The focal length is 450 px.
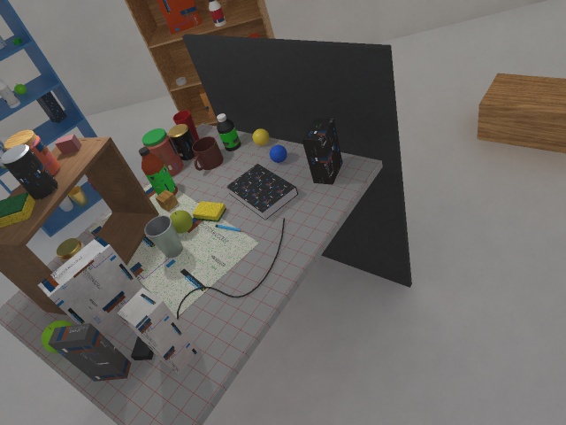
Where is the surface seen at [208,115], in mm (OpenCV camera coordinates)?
(-397, -514, 2383)

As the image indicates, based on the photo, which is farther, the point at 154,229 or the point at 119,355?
the point at 154,229

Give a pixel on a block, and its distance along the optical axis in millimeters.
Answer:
[166, 200], 1390 millimeters

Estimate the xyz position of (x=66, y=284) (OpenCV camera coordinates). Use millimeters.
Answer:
(-483, 161, 1002)

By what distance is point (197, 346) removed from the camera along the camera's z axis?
102.3 centimetres

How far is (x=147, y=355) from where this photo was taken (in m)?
1.033

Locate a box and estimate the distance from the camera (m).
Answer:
[323, 150], 1.226 m

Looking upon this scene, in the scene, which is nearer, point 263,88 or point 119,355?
point 119,355

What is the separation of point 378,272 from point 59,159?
1314 mm

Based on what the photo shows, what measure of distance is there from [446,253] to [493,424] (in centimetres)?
71.4

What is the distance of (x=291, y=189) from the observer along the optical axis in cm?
129.5

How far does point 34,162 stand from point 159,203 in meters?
0.433

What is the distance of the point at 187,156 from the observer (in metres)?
1.570

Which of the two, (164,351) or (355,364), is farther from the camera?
(355,364)

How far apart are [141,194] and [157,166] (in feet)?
0.336

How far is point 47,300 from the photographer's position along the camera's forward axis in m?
1.170

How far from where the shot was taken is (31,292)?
3.805 ft

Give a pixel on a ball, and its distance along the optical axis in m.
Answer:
[261, 136], 1.496 m

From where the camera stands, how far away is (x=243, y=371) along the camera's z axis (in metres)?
1.807

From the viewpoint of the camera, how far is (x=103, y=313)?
1.101 metres
